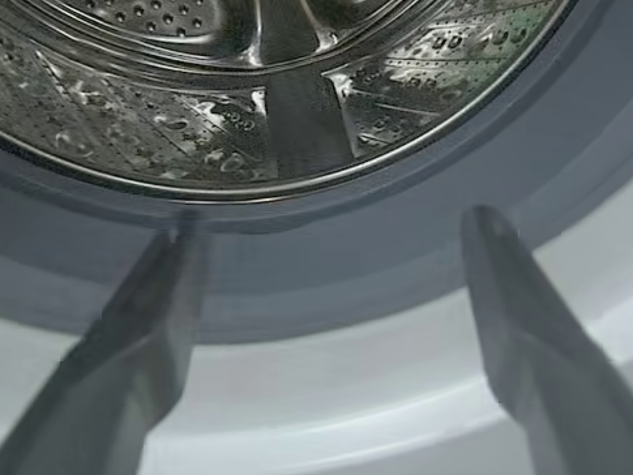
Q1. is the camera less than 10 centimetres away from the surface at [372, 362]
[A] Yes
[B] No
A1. [B] No

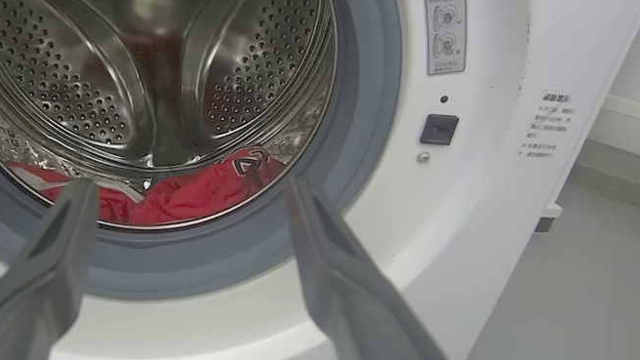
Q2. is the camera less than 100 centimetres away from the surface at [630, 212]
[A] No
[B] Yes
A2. [A] No

